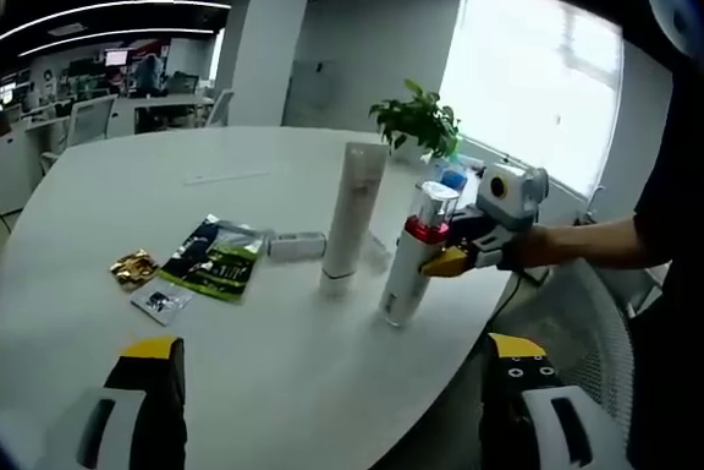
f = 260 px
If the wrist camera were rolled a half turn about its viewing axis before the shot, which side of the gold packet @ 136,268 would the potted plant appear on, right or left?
left
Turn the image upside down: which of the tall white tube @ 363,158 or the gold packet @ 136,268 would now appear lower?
the tall white tube
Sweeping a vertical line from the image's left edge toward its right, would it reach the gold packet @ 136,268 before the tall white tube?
yes
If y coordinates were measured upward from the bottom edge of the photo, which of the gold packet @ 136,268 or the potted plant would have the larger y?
the potted plant
